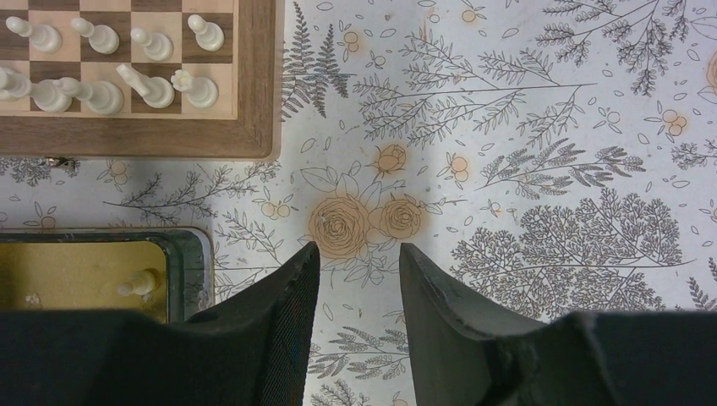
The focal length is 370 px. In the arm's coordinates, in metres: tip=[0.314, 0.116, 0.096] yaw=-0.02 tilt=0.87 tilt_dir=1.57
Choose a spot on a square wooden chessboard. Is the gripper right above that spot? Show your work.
Square wooden chessboard: at (225, 131)
Going straight down, the gripper lands at: (364, 234)
Offset right in the image ≈ -0.082 m
Offset up in the image ≈ 0.063 m
Image right, in the arm's axes = (cos(yaw), sin(yaw)) = (cos(-0.02), sin(-0.02)) = (1.000, -0.020)
Image up, in the arm's axes = (-sin(yaw), cos(yaw)) = (0.020, 1.000)
Move = offset right * image right + offset up * image up = -0.082 * (1.000, -0.020) + 0.063 * (0.020, 1.000) = (-0.081, 0.065) m
New position = tip + move = (0.314, 0.116) + (-0.081, 0.065) = (0.233, 0.181) m
Distance to move = sqrt((-0.081)^2 + 0.065^2) = 0.104 m
Lined up (within 0.02 m)? 0.104 >= 0.02, so no
